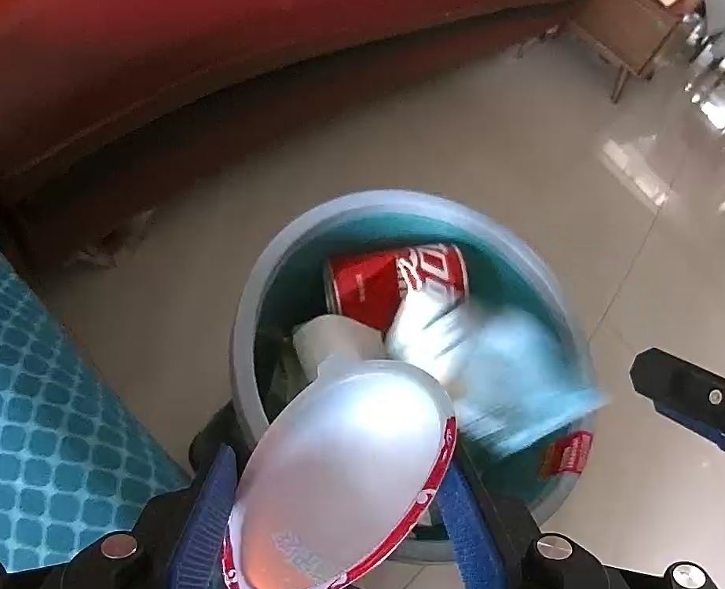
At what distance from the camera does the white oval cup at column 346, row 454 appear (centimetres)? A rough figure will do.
11
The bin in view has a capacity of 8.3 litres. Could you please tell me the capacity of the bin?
8.3 litres
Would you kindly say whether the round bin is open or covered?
Open at the top
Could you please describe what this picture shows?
A gripper holds a white item with a red patterned rim over a round bin containing a red can and other litter, on a shiny tiled floor beside a red piece of furniture.
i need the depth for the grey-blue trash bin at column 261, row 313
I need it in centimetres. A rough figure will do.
27
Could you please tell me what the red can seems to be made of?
The red can seems to be made of thin metal.
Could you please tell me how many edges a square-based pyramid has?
Eight edges
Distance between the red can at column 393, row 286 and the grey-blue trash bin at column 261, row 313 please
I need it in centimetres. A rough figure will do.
9
